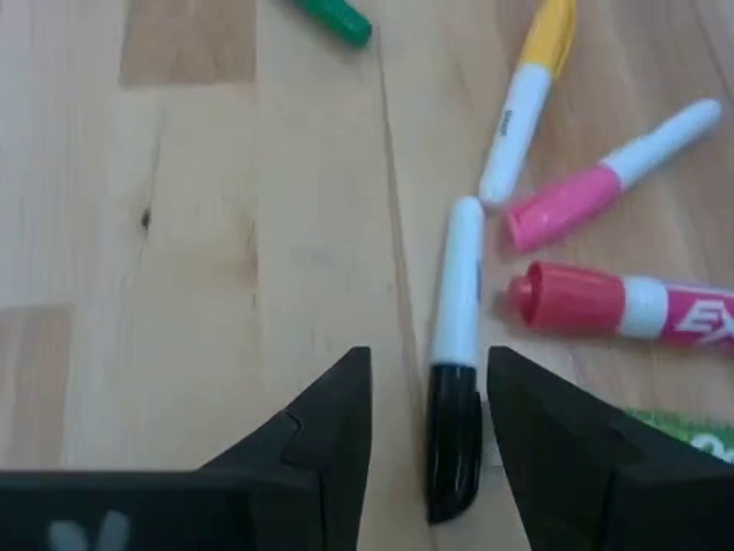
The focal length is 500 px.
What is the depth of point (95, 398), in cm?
13.2
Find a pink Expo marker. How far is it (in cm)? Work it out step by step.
Location: (566, 299)
Endpoints: (686, 344), (694, 285)
Apparent span = sqrt((694 - 686)**2 + (344 - 285)**2) = 60 px
Real span ~ 1.6 cm
Depth = focal length * real span / apparent span = 500 * 1.6 / 60 = 13.3 cm
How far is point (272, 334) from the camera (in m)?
0.139
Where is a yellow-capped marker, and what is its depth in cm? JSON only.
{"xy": [552, 29], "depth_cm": 16.6}
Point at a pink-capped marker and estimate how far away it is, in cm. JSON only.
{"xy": [542, 216], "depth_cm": 14.4}
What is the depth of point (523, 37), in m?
0.177
